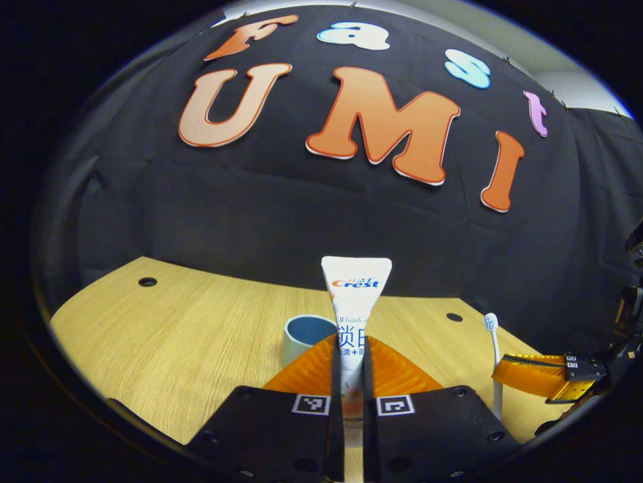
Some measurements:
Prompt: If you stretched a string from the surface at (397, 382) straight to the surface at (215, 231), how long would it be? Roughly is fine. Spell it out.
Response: Twenty-three inches

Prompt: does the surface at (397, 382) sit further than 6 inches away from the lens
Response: No

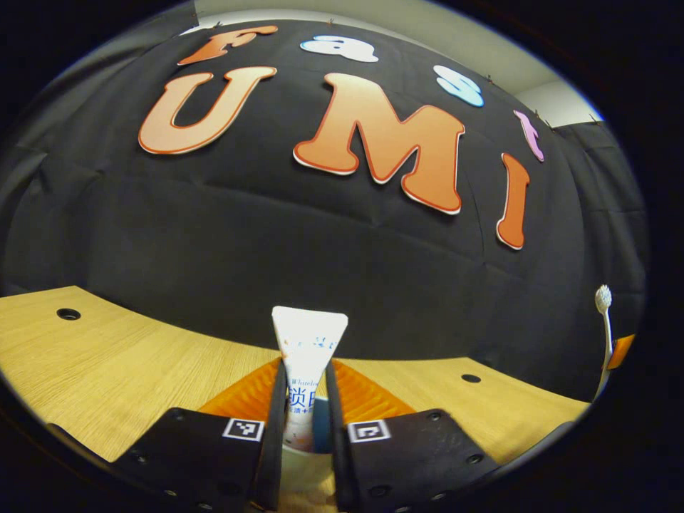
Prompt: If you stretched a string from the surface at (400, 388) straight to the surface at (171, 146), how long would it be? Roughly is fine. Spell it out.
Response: Twenty-nine inches

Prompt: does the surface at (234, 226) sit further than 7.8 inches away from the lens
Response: Yes

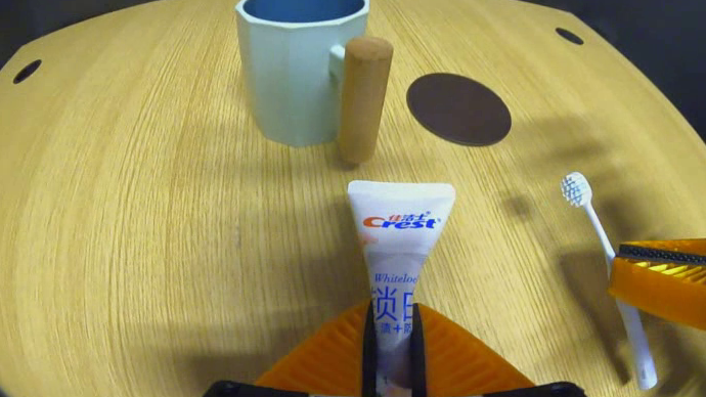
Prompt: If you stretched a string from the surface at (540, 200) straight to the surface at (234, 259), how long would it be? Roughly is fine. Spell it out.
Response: Nine inches

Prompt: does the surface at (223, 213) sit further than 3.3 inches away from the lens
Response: Yes

